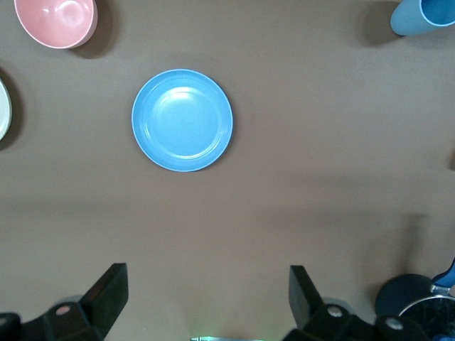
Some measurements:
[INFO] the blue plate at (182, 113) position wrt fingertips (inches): 3.1 left, 5.1 up, 16.0 forward
